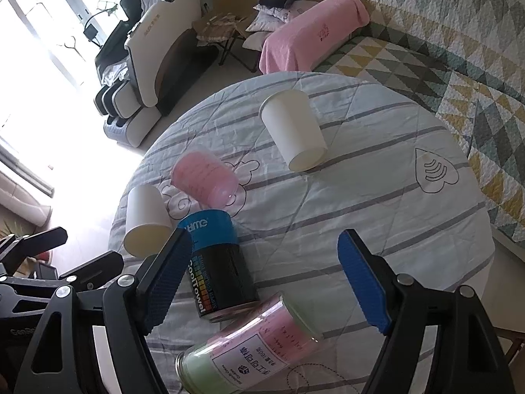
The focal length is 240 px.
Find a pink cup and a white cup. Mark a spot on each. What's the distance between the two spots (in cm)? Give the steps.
Pink cup: at (198, 172), depth ≈ 27.8 cm
White cup: at (286, 112), depth ≈ 28.0 cm
Gap in the image plane ≈ 12.7 cm
Depth gap = 28.0 - 27.8 = 0.2 cm
Total distance = sqrt(gap in the image plane^2 + depth gap^2) = sqrt(12.7^2 + 0.2^2) = 12.7 cm
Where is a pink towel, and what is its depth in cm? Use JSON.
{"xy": [303, 41], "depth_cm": 78.1}
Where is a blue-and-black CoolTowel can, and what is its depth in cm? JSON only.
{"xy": [224, 289], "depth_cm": 19.5}
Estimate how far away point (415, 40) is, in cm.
81.6
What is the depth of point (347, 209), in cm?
25.7
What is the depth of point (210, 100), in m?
0.435
